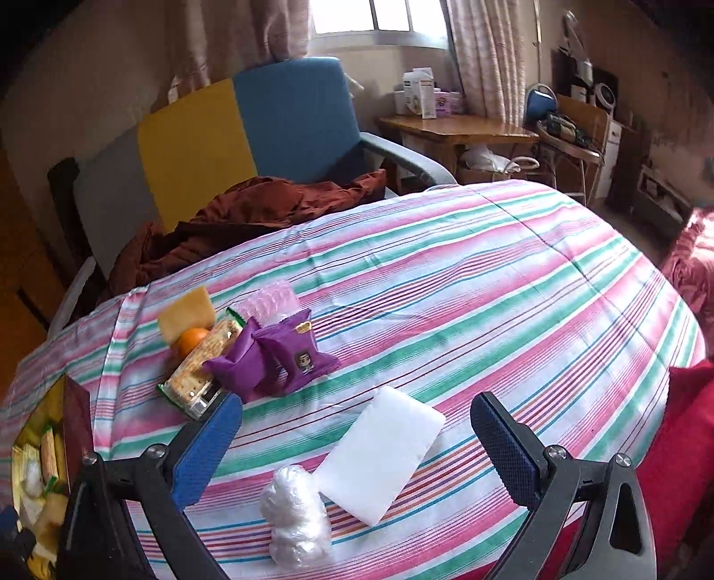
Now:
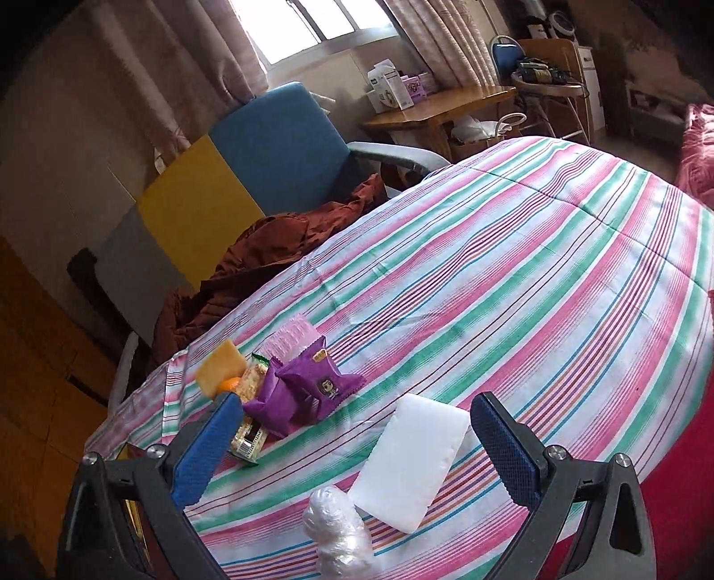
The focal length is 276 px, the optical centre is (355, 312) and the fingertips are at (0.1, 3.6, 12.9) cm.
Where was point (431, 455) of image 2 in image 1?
[403, 450]
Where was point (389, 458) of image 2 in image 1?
[360, 446]
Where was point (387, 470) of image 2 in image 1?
[357, 458]
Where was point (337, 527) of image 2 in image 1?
[302, 511]
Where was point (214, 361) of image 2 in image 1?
[186, 305]
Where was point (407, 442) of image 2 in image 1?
[381, 433]
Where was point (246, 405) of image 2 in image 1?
[212, 361]
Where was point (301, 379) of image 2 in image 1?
[279, 347]
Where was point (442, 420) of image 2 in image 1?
[419, 418]
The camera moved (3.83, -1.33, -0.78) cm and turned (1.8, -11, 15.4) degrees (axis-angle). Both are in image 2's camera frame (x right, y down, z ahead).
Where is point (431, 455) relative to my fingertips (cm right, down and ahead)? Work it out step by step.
Match in image 1: (403, 450)
Lens distortion: large, but it mostly cancels out here
Corrected for the turn = (403, 450) rotated by (-1.8, 11, -15.4) degrees = (501, 444)
Disparity in x = 501 − 431 = 70 px
Pixels from centre = 501 − 355 = 146 px
Depth = (focal length × move right − pixels from centre × move ahead) / disparity = (276 × 3.83 − 146 × (-0.78)) / 70 = (1057.08 − (-113.88)) / 70 = 1170.96 / 70 = 16.7 cm
Right of the camera ≈ 5.2 cm
Down from the camera ≈ 9.9 cm
Offset = (right, down, depth) − fingertips = (5.2, 9.9, 16.7) − (0.1, 3.6, 12.9) = (5.1, 6.3, 3.8) cm
Would the fingertips close on that exact spot? no
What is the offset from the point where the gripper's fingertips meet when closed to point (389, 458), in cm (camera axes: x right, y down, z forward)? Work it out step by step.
Match in image 1: (360, 446)
Lens distortion: large, but it mostly cancels out here
Corrected for the turn = (360, 446) rotated by (-1.8, 11, -15.4) degrees = (453, 448)
Disparity in x = 453 − 389 = 64 px
Pixels from centre = 453 − 355 = 98 px
Depth = (focal length × move right − pixels from centre × move ahead) / disparity = (276 × 3.83 − 98 × (-0.78)) / 64 = (1057.08 − (-76.44)) / 64 = 1133.52 / 64 = 17.7 cm
Right of the camera ≈ 2.4 cm
Down from the camera ≈ 10.5 cm
Offset = (right, down, depth) − fingertips = (2.4, 10.5, 17.7) − (0.1, 3.6, 12.9) = (2.3, 6.9, 4.8) cm
Would the fingertips close on that exact spot? no
